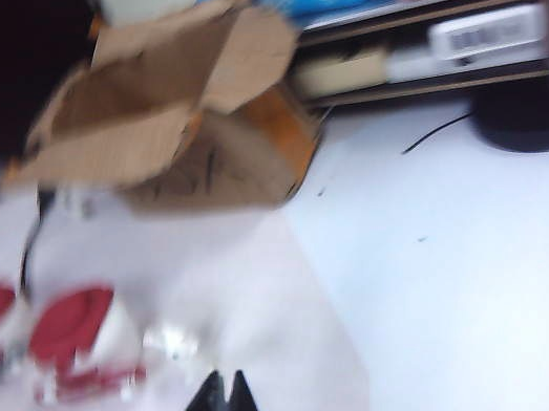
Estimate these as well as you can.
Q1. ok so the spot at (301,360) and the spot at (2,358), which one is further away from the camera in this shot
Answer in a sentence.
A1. It would be the spot at (2,358).

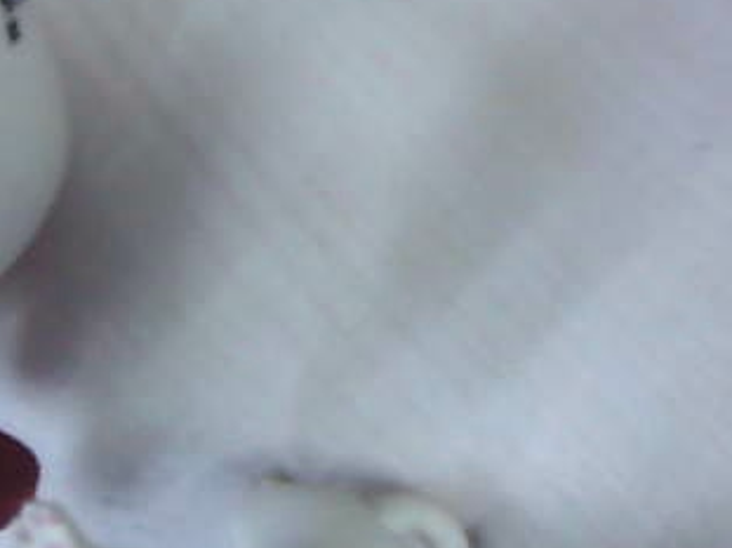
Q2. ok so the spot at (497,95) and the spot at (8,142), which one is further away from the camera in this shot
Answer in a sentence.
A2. It would be the spot at (497,95).

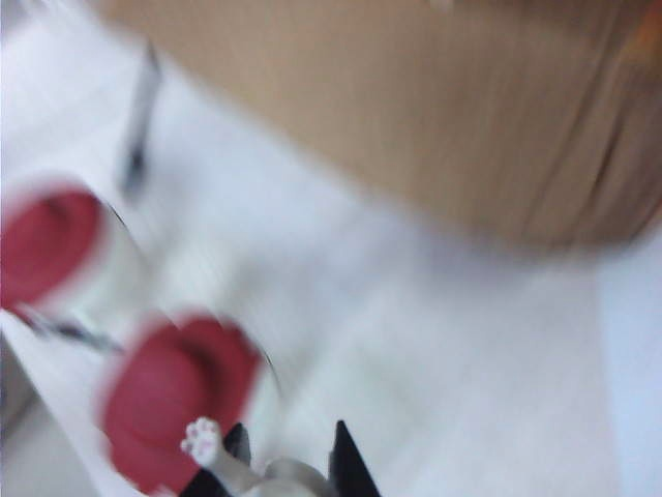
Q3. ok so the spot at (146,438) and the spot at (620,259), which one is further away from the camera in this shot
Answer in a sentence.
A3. It would be the spot at (620,259).

